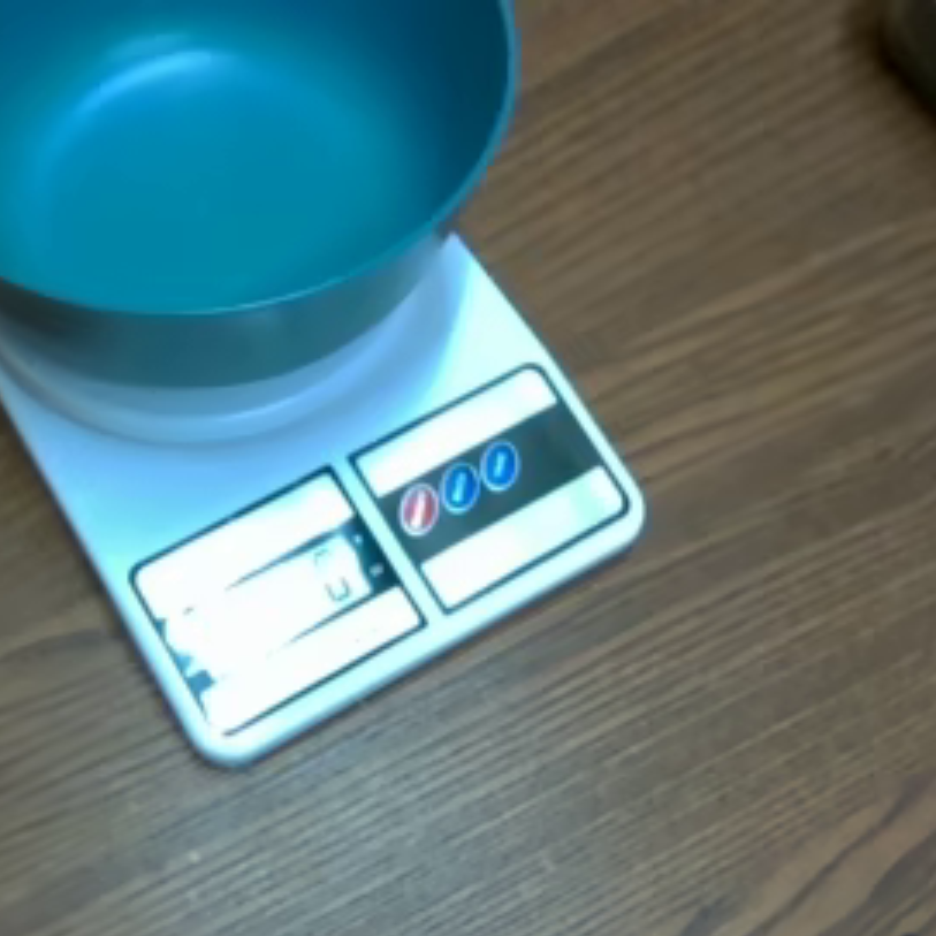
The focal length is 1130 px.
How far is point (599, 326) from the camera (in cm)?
37.5
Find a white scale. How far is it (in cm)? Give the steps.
Location: (326, 516)
Endpoints: (80, 538), (506, 302)
Size in the image = sqrt((506 - 80)**2 + (538 - 302)**2) = 487 px
Actual size ~ 15.0 cm
Distance = focal length * actual size / size in the image = 1130 * 15.0 / 487 = 34.8 cm
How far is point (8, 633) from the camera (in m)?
0.33
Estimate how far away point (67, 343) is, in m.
0.28
